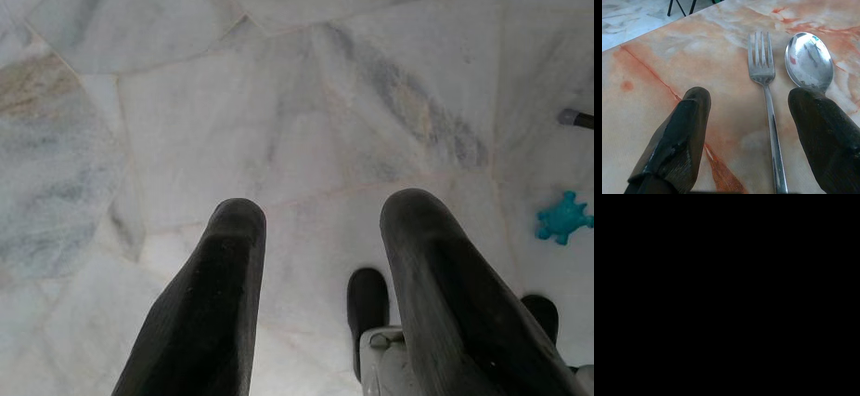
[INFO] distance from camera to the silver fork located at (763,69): 14.4 centimetres
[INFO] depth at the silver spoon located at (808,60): 13.1 centimetres
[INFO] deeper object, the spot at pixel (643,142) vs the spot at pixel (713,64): The spot at pixel (713,64)
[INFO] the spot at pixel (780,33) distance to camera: 17.2 centimetres
